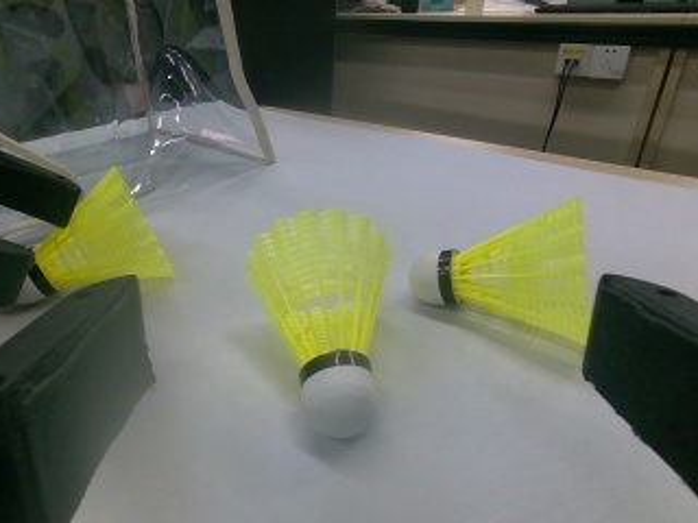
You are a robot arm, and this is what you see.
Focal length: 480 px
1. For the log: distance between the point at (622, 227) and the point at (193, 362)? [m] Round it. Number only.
0.28
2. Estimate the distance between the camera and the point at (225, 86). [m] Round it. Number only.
0.39
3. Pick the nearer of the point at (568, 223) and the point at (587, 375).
point at (587, 375)
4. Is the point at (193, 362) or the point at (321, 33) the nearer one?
point at (193, 362)
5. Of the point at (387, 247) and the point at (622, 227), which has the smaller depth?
point at (387, 247)
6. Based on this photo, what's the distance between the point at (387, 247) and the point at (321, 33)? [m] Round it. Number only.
1.24
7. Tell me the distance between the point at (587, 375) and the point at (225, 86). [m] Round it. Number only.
0.36
